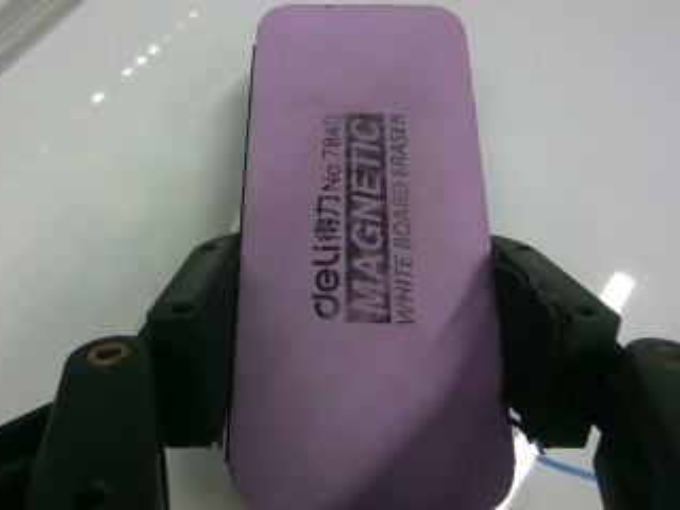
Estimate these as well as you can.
What distance separates the purple magnetic whiteboard eraser near (366, 243) from the camera? (Unit: cm) Round it.
Answer: ~9 cm
Quick one: the spot at (428, 396) or the spot at (644, 52), which is farther out from the camera?
Answer: The spot at (644, 52)
How far does the spot at (644, 52) sit from the purple magnetic whiteboard eraser near (366, 243)? (Unit: cm) Round it.
Answer: ~13 cm
